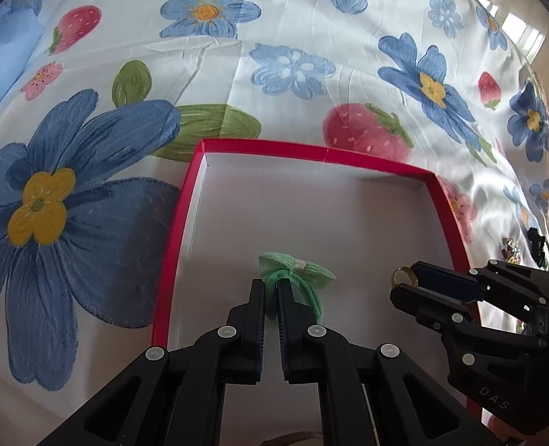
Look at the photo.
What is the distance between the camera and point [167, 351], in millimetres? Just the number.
66

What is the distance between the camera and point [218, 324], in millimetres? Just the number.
125

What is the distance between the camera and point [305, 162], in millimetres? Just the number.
183

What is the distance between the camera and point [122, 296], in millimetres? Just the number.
113

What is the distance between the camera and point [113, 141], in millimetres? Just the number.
158

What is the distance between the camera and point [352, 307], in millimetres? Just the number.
141

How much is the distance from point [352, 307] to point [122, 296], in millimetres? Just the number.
144

